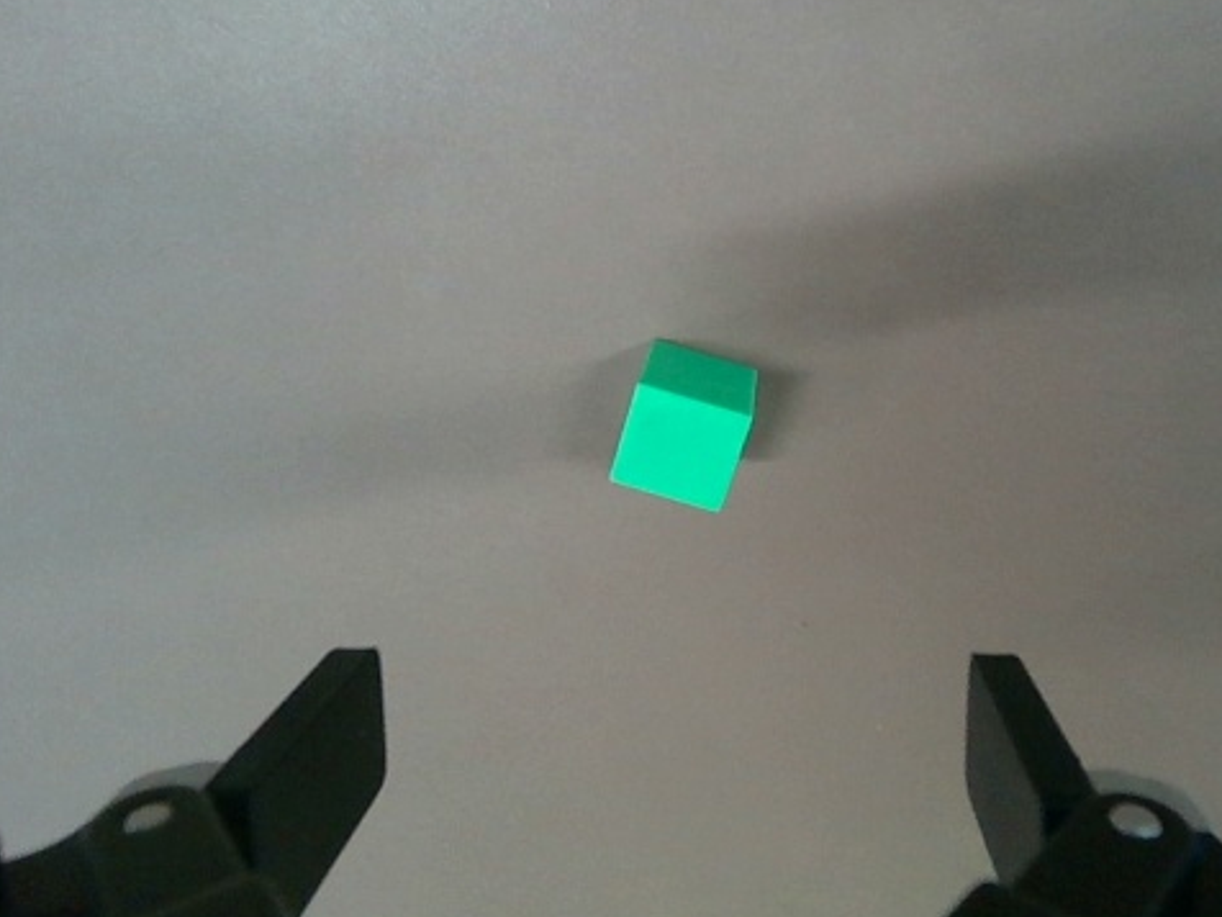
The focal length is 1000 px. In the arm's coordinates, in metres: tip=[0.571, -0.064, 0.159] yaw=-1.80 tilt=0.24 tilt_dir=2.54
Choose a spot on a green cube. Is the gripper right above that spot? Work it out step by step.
Green cube: pixel (689, 419)
Spot straight below the gripper: (741, 426)
Gap right in the image ≈ -0.015 m
Gap up in the image ≈ 0.001 m
Image right, in the arm's axes = (cos(yaw), sin(yaw)) = (cos(-1.80), sin(-1.80)) = (-0.227, -0.974)
Image up, in the arm's axes = (-sin(yaw), cos(yaw)) = (0.974, -0.227)
Move = gap right × image right + gap up × image up = -0.015 × (-0.227, -0.974) + 0.001 × (0.974, -0.227) = (0.004, 0.014) m
Goal = tip + move = (0.571, -0.064) + (0.004, 0.014) = (0.575, -0.050) m
Distance to move = √(0.004² + 0.014²) = 0.015 m
Lined up (within 0.02 m)? 0.015 < 0.02, so yes
